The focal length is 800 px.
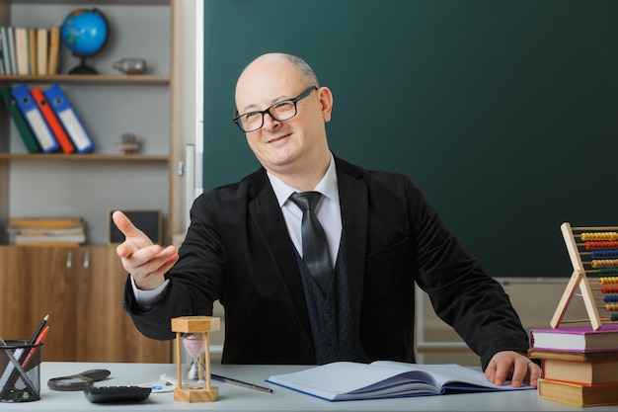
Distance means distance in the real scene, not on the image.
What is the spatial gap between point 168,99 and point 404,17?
1.69 metres

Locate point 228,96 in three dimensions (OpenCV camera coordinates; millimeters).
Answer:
(-315, -429, 3148)

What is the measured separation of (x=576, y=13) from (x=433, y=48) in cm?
58

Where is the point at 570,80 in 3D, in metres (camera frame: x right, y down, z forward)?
(1.04, -0.50, 3.20)

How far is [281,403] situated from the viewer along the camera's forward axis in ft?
4.34

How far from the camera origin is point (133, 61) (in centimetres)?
425

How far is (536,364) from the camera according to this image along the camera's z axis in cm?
162

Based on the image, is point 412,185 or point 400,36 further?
point 400,36

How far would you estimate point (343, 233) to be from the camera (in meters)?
2.17

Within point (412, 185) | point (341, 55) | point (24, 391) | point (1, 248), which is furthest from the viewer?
point (1, 248)

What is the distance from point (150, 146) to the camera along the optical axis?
4.41m

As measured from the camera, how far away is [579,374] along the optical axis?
53.5 inches

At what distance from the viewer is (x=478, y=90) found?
3.21 meters

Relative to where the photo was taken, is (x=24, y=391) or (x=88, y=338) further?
(x=88, y=338)

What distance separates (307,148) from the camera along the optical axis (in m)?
2.20

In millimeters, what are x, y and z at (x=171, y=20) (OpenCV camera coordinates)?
(-707, -953, 4133)

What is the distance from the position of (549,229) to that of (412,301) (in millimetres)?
1143

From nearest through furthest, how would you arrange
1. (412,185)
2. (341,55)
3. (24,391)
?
(24,391) → (412,185) → (341,55)

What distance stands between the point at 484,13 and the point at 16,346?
2.40 m

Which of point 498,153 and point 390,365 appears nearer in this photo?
point 390,365

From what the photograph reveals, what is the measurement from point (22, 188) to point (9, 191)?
0.24ft

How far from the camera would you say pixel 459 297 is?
6.88 feet

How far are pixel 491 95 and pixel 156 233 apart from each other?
191 centimetres
